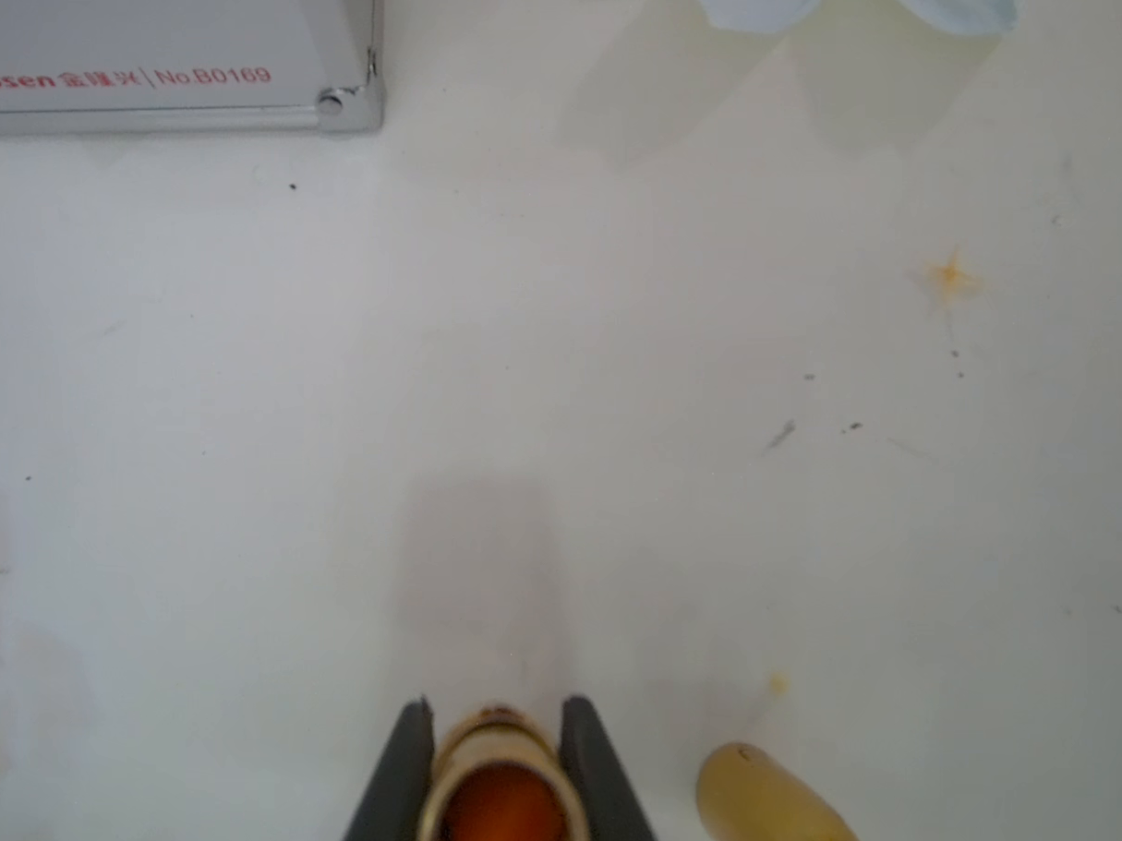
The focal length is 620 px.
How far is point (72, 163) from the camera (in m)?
0.163
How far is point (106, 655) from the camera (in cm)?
13.6
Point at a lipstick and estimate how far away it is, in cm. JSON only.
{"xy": [502, 819], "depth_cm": 6.7}
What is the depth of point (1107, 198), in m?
0.162
